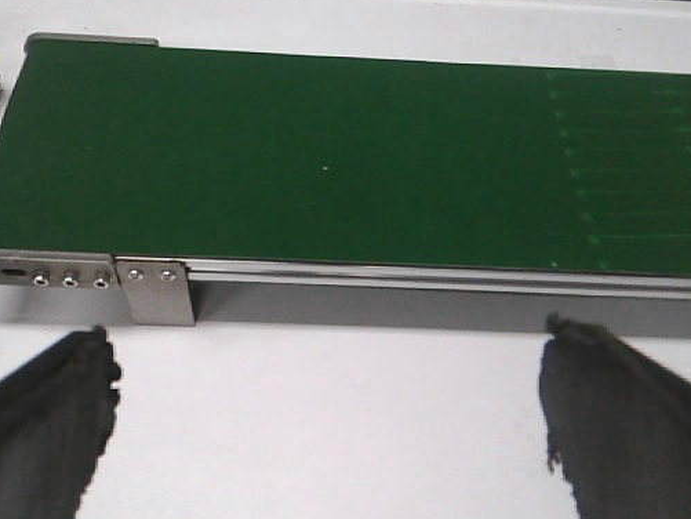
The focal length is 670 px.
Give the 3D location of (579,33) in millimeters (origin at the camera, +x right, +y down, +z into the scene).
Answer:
(190, -183, 545)

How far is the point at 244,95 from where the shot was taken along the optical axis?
1.283 ft

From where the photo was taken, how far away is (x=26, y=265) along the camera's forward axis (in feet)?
1.07

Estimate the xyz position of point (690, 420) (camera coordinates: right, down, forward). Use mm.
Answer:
(39, 18, 80)

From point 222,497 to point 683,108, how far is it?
0.35 metres

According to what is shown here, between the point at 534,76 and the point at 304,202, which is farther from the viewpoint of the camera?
the point at 534,76

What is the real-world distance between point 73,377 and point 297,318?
11.87 inches

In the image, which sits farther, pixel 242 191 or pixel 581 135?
pixel 581 135

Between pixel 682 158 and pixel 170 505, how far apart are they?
336 mm

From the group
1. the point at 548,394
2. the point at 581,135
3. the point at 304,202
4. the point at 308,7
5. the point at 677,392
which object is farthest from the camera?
the point at 308,7

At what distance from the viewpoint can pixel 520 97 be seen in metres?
0.41

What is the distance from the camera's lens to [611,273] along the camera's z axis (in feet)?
1.15

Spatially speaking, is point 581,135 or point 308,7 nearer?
point 581,135

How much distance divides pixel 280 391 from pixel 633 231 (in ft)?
0.68

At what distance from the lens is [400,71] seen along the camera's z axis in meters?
0.41

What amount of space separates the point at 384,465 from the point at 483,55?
325mm

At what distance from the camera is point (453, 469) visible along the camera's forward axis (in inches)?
14.14

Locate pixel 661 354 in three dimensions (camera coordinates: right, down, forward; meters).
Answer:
(0.183, 0.054, 0.406)

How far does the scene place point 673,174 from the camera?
38.7cm

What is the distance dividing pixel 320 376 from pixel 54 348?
285 mm

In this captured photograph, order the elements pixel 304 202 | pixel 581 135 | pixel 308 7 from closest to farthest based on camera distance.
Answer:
pixel 304 202 < pixel 581 135 < pixel 308 7

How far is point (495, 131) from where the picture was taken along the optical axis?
15.48 inches

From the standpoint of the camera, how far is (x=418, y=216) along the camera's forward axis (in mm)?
357
